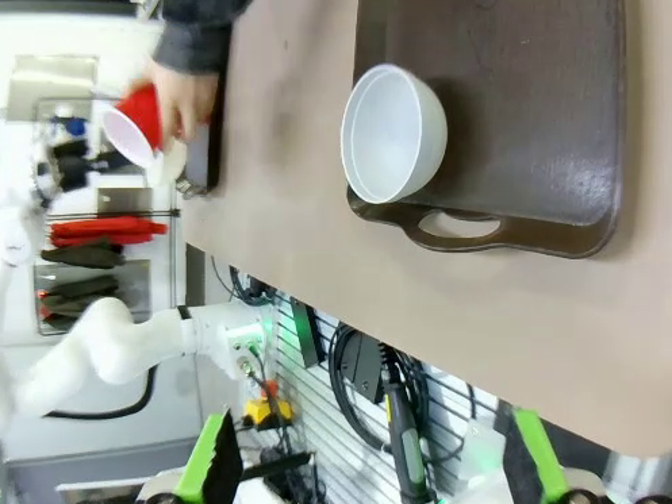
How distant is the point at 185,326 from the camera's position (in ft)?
3.333

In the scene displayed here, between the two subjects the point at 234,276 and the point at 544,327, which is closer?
the point at 544,327

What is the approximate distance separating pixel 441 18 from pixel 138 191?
385.8 centimetres

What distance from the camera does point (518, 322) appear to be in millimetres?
344

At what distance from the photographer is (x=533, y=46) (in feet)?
1.032

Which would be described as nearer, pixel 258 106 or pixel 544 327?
pixel 544 327

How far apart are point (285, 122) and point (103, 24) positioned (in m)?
3.505

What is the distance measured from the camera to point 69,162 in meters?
0.722

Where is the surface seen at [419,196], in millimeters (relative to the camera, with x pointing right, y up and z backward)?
(74, 50, -432)

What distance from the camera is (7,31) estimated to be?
2.842 metres

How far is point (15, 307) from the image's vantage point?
3.301 meters

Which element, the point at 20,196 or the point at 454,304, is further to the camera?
the point at 20,196

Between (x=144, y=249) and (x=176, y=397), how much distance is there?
4.701 feet

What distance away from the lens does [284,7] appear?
669mm

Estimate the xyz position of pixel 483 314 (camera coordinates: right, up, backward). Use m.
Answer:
(0.117, -0.049, -0.374)

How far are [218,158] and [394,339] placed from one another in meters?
0.580

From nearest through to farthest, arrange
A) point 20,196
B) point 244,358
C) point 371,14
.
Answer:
point 371,14, point 20,196, point 244,358

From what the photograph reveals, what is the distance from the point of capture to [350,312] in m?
0.541

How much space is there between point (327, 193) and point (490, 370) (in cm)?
29.5

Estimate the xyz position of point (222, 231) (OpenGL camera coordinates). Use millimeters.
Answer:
(-218, 40, -924)

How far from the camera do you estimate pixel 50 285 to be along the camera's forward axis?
11.280ft

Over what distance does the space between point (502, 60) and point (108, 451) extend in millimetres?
4592

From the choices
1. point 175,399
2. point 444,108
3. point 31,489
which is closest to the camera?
point 444,108
